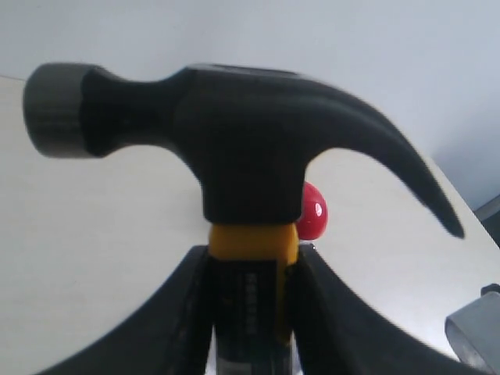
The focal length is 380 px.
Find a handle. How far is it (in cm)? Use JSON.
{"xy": [252, 251], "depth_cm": 9.5}
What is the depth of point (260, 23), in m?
0.499
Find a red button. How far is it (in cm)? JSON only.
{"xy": [312, 213], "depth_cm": 47.8}
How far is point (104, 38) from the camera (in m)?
0.459
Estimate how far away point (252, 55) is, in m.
0.539
